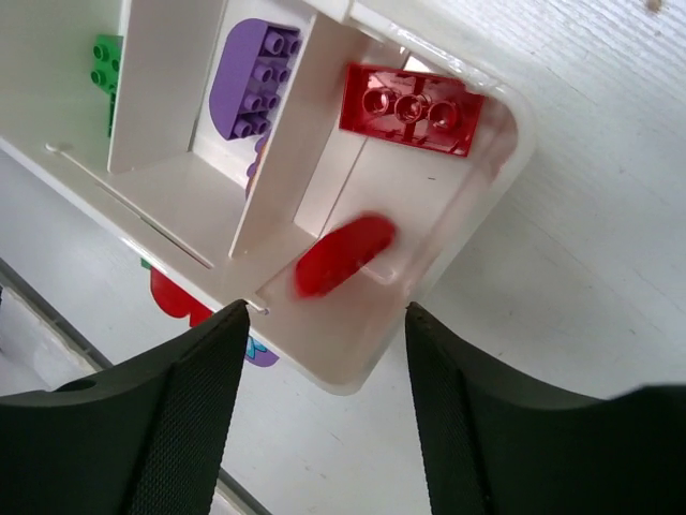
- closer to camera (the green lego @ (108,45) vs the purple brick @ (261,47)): the purple brick
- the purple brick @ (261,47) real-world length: 6.1 cm
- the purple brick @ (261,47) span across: 3.3 cm
